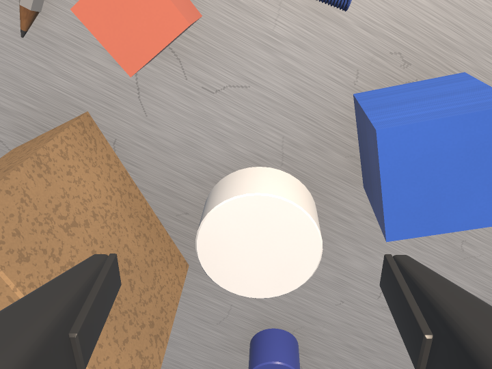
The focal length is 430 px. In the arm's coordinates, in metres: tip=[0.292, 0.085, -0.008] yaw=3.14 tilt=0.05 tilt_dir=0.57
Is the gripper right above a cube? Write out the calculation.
Cube: pixel (427, 155)
Spot straight below the gripper: (257, 158)
Offset right in the image ~ 0.055 m
Offset up in the image ~ 0.020 m
Image right, in the arm's axes = (cos(yaw), sin(yaw)) = (cos(3.14), sin(3.14)) = (-1.000, 0.002)
Image up, in the arm's axes = (-sin(yaw), cos(yaw)) = (-0.002, -1.000)
Move = offset right * image right + offset up * image up = 0.055 * (-1.000, 0.002) + 0.020 * (-0.002, -1.000) = (-0.055, -0.020) m
Target = tip + move = (0.292, 0.085) + (-0.055, -0.020) = (0.237, 0.065) m
Length of the move = sqrt((-0.055)**2 + (-0.020)**2) = 0.059 m
Lined up (within 0.02 m)? 0.059 >= 0.02, so no
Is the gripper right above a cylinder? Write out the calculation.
Cylinder: pixel (259, 234)
Spot straight below the gripper: (257, 158)
Offset right in the image ~ 0.001 m
Offset up in the image ~ -0.022 m
Image right, in the arm's axes = (cos(yaw), sin(yaw)) = (cos(3.14), sin(3.14)) = (-1.000, 0.002)
Image up, in the arm's axes = (-sin(yaw), cos(yaw)) = (-0.002, -1.000)
Move = offset right * image right + offset up * image up = 0.001 * (-1.000, 0.002) + (-0.022) * (-0.002, -1.000) = (-0.001, 0.022) m
Target = tip + move = (0.292, 0.085) + (-0.001, 0.022) = (0.291, 0.107) m
Length of the move = sqrt((-0.001)**2 + 0.022**2) = 0.022 m
Lined up (within 0.02 m)? 0.022 >= 0.02, so no
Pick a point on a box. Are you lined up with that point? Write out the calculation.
Box: pixel (80, 219)
Spot straight below the gripper: (257, 158)
Offset right in the image ~ -0.060 m
Offset up in the image ~ -0.003 m
Image right, in the arm's axes = (cos(yaw), sin(yaw)) = (cos(3.14), sin(3.14)) = (-1.000, 0.002)
Image up, in the arm's axes = (-sin(yaw), cos(yaw)) = (-0.002, -1.000)
Move = offset right * image right + offset up * image up = -0.060 * (-1.000, 0.002) + (-0.003) * (-0.002, -1.000) = (0.060, 0.003) m
Target = tip + move = (0.292, 0.085) + (0.060, 0.003) = (0.352, 0.088) m
Length of the move = sqrt(0.060**2 + 0.003**2) = 0.060 m
Lined up (within 0.02 m)? 0.060 >= 0.02, so no
